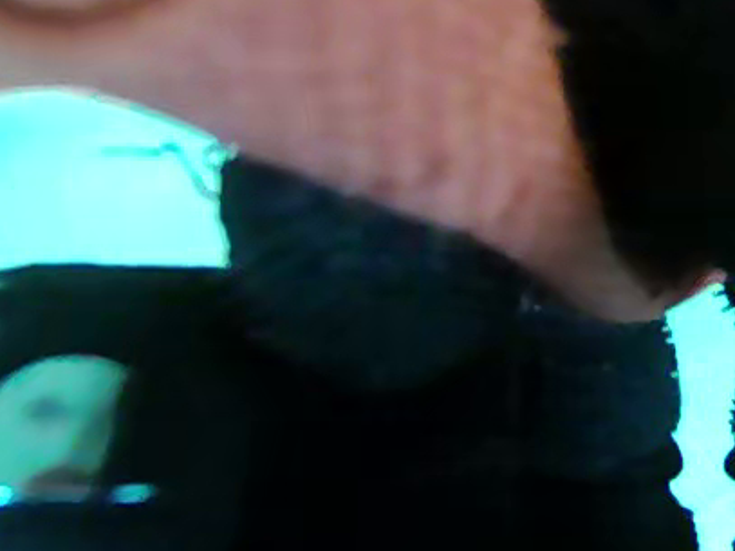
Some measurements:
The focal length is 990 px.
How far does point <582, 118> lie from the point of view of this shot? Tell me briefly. The z-distance from the camera to point <582, 118> is 7.8 cm.
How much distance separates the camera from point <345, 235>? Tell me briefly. The camera's distance to point <345, 235> comes out to 8.0 cm.
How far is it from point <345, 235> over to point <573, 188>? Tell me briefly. Point <345, 235> and point <573, 188> are 1.9 cm apart.
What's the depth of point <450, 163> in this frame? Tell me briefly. Point <450, 163> sits 7.7 cm from the camera.
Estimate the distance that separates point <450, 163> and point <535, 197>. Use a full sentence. Measured point to point, point <450, 163> and point <535, 197> are 0.8 cm apart.
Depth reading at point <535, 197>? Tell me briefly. The image puts point <535, 197> at a depth of 7.9 cm.
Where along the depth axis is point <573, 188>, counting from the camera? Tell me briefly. The camera is separated from point <573, 188> by 8.0 cm.
